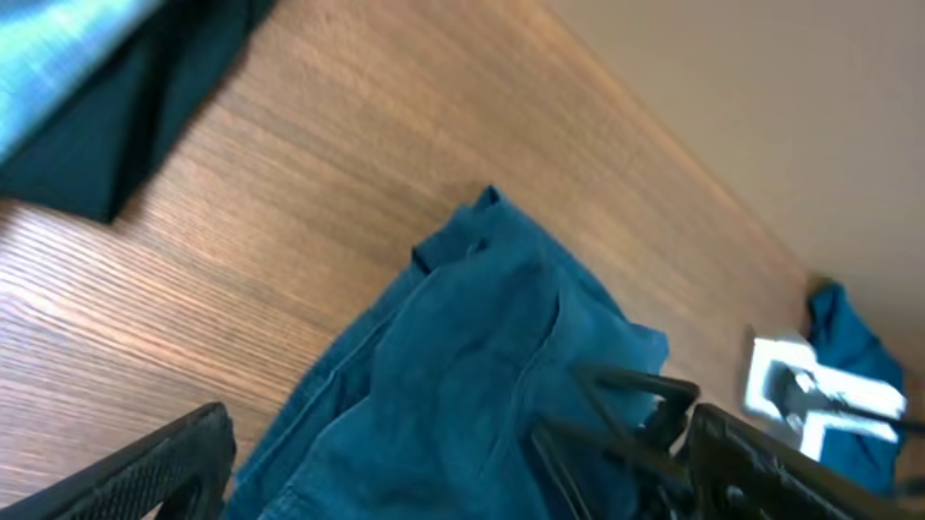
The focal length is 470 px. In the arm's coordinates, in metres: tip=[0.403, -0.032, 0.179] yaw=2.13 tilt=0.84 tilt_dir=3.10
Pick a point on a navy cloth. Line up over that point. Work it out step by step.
Navy cloth: pixel (393, 441)
Spot straight below the gripper: (273, 382)
Offset right in the image: about 0.063 m
Offset up in the image: about -0.032 m
Image right, in the arm's axes = (cos(yaw), sin(yaw)) = (cos(2.13), sin(2.13)) = (-0.531, 0.848)
Image up, in the arm's axes = (-sin(yaw), cos(yaw)) = (-0.848, -0.531)
Move = offset right * image right + offset up * image up = 0.063 * (-0.531, 0.848) + (-0.032) * (-0.848, -0.531) = (-0.006, 0.070) m
New position = tip + move = (0.403, -0.032) + (-0.006, 0.070) = (0.397, 0.038) m
Distance to move = sqrt((-0.006)^2 + 0.070^2) = 0.070 m
Lined up already (within 0.02 m)? 0.070 >= 0.02, so no
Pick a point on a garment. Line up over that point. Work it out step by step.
Garment: pixel (149, 58)
Spot straight below the gripper: (273, 382)
Offset right in the image: about -0.075 m
Offset up in the image: about 0.150 m
Image right, in the arm's axes = (cos(yaw), sin(yaw)) = (cos(2.13), sin(2.13)) = (-0.531, 0.848)
Image up, in the arm's axes = (-sin(yaw), cos(yaw)) = (-0.848, -0.531)
Move = offset right * image right + offset up * image up = -0.075 * (-0.531, 0.848) + 0.150 * (-0.848, -0.531) = (-0.087, -0.143) m
New position = tip + move = (0.403, -0.032) + (-0.087, -0.143) = (0.316, -0.175) m
Distance to move = sqrt((-0.087)^2 + (-0.143)^2) = 0.167 m
Lined up already (within 0.02 m)? 0.167 >= 0.02, so no
